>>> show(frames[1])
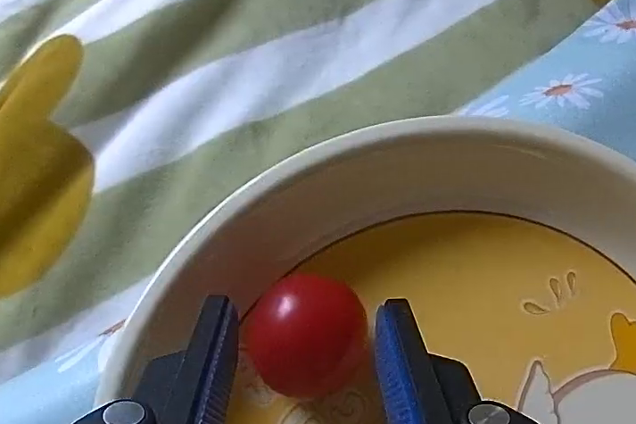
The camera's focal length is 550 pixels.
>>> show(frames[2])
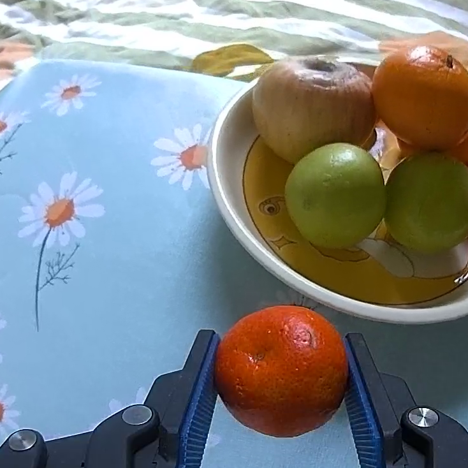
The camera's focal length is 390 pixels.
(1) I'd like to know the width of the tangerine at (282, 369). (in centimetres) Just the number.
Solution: 4
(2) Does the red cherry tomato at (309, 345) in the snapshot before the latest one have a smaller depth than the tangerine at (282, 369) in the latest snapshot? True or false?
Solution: false
